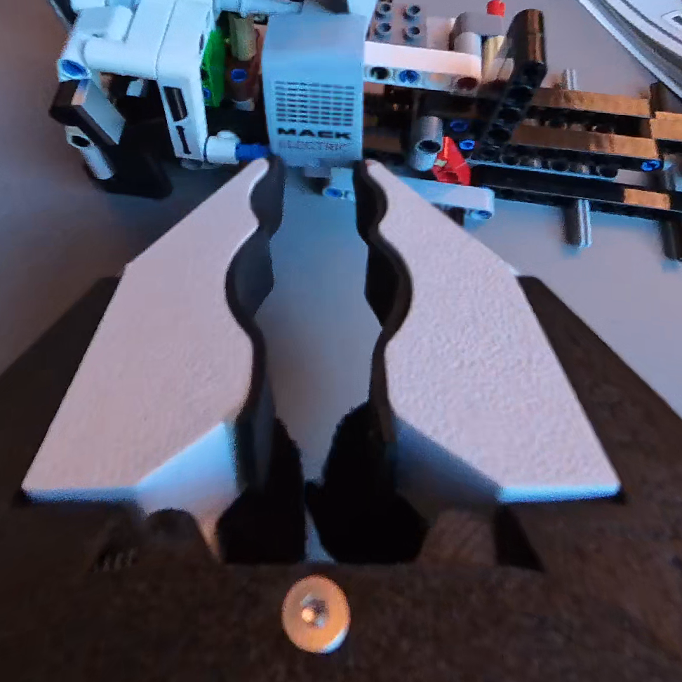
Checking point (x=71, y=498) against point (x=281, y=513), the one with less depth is point (x=71, y=498).
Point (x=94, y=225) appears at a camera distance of 6.8in.
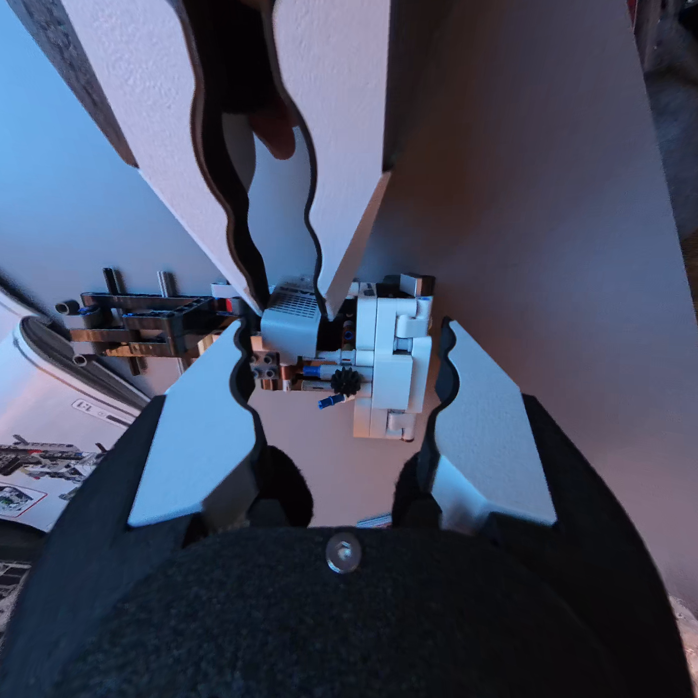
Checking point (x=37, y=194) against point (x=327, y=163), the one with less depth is point (x=327, y=163).
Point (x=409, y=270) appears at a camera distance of 7.0in.
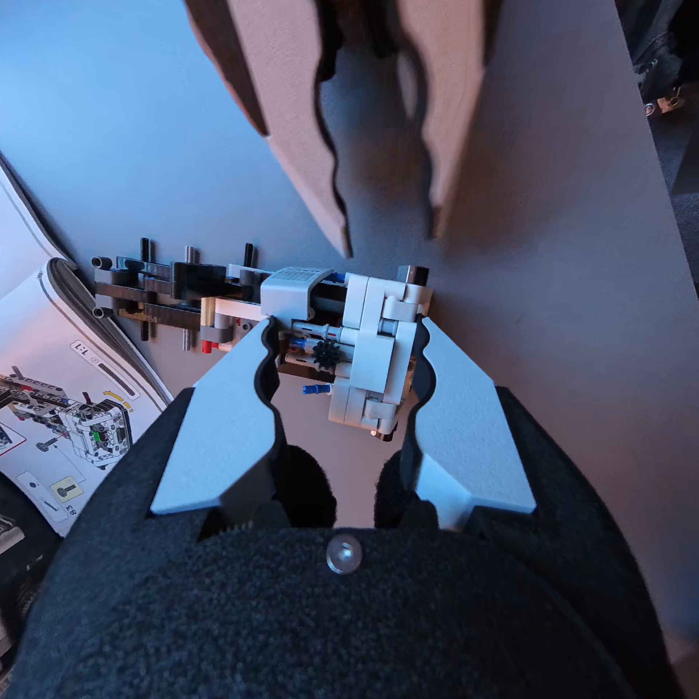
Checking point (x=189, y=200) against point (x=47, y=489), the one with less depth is point (x=189, y=200).
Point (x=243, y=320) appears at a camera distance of 6.1in.
